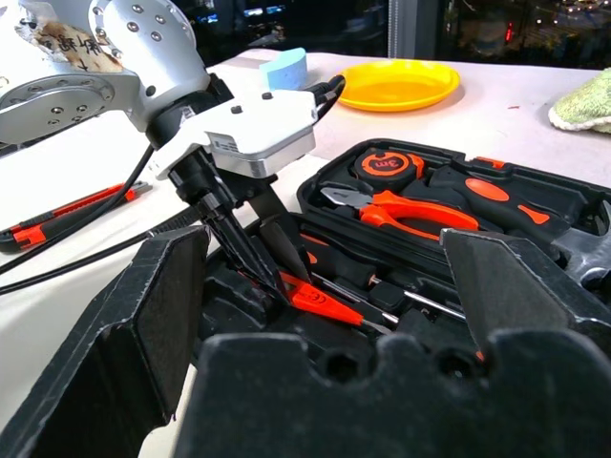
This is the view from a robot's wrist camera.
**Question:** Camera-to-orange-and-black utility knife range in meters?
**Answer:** Maybe 0.372 m.

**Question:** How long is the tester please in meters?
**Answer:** That's around 0.052 m.

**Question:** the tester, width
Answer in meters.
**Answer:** It measures about 0.015 m.

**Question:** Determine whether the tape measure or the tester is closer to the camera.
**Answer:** Looks like the tester.

